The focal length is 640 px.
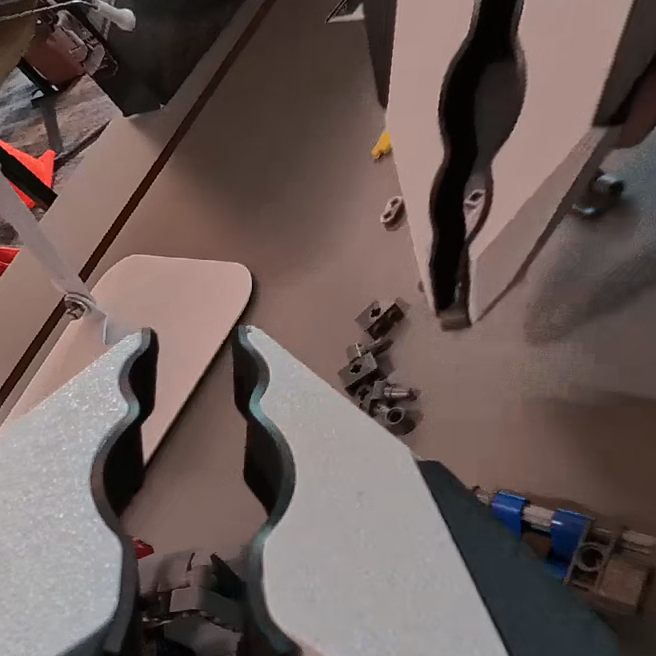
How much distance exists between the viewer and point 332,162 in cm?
38.2

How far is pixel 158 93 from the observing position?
0.582 metres

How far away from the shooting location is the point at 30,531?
73mm

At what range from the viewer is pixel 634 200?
261 millimetres

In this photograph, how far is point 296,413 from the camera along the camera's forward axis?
0.343ft
